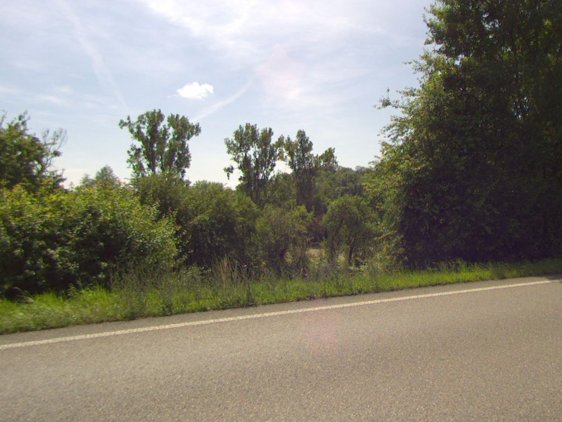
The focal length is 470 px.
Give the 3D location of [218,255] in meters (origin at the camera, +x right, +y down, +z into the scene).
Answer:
(-3.59, 2.46, 28.15)

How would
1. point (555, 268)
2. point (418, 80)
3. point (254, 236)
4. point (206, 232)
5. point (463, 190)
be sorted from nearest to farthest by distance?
point (555, 268), point (463, 190), point (418, 80), point (206, 232), point (254, 236)

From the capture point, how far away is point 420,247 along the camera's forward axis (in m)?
11.1

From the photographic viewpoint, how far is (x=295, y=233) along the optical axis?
32488 mm

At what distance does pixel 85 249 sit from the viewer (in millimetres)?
7642

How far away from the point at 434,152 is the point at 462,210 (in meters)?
1.51

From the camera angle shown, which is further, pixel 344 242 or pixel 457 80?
pixel 344 242

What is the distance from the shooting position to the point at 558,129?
1266 centimetres

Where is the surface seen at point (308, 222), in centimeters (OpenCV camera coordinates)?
(189, 72, 3213)

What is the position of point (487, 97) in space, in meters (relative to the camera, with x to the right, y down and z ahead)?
(6.25, -3.30, 13.80)

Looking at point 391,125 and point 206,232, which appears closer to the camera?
point 391,125

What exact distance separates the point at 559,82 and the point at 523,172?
241 cm

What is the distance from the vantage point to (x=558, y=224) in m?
11.8

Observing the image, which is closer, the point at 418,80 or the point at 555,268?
the point at 555,268

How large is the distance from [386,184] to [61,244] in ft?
21.8

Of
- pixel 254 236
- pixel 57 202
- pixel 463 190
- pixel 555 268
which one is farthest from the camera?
pixel 254 236

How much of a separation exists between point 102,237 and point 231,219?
22255mm

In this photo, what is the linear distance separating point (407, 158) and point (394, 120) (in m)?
2.02

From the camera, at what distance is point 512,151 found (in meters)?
11.9

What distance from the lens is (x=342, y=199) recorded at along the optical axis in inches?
1336

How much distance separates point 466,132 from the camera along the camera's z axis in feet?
37.9

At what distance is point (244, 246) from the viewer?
3236cm

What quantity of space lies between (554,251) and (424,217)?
372 cm
